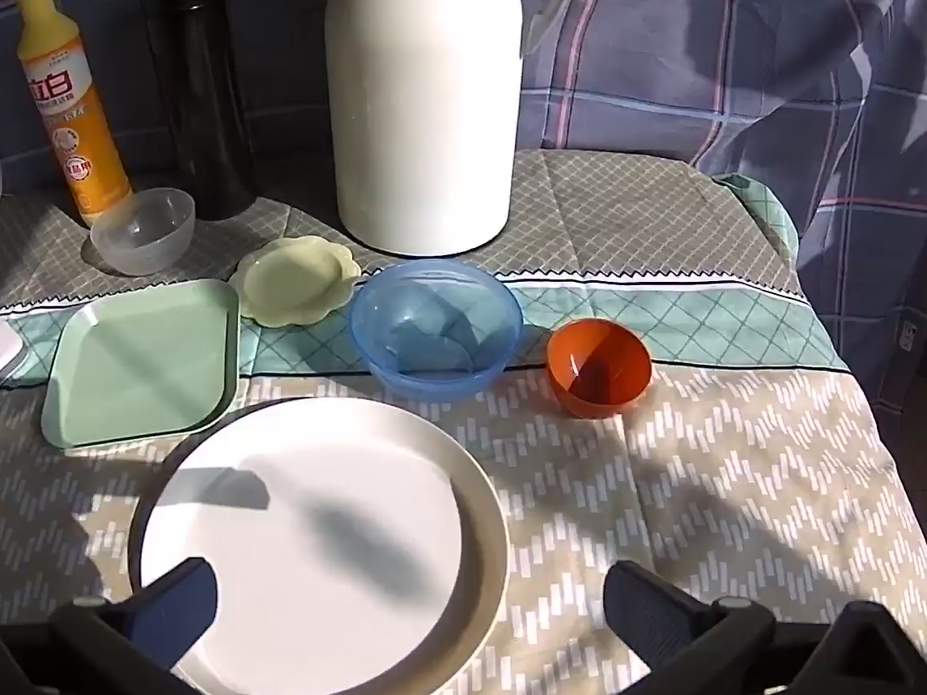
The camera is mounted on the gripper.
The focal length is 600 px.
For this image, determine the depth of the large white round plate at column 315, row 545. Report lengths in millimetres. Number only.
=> 317
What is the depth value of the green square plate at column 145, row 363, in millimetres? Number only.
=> 396
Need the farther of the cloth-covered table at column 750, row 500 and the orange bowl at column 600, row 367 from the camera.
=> orange bowl
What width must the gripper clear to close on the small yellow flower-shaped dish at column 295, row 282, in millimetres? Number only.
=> 93
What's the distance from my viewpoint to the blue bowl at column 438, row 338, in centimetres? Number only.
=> 40.8
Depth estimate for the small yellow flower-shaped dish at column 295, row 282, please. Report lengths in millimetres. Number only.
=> 441
